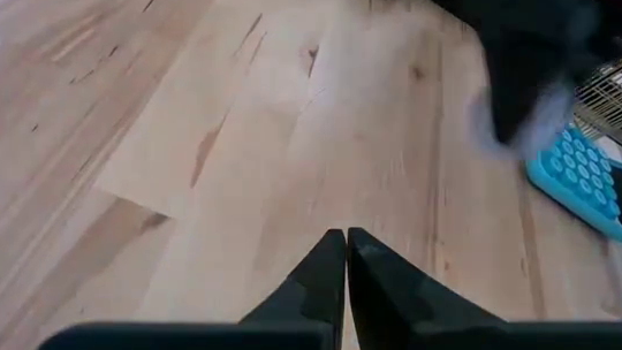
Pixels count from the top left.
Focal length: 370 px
Prompt: How much distance lies between point [222, 25] and point [326, 13], point to point, in centimeters?
Response: 11.0

Prompt: I'm trying to tell which is farther from the camera, point [20, 241] or point [222, 196].
Response: point [222, 196]

Prompt: When you look at this photo, can you tell me which of the two, point [7, 256] or point [376, 45], is positioned farther away from the camera that took it?
Response: point [376, 45]

Prompt: How far does point [20, 241] sit from point [442, 321], in centimeters?
Response: 17.5

Prompt: What is the distance between the camera and point [442, 321], in centimeters?
Response: 5.7

Prompt: Depth check: is point [222, 25] in front of point [326, 13] from the camera's point of view? (Y/N)
Response: Y

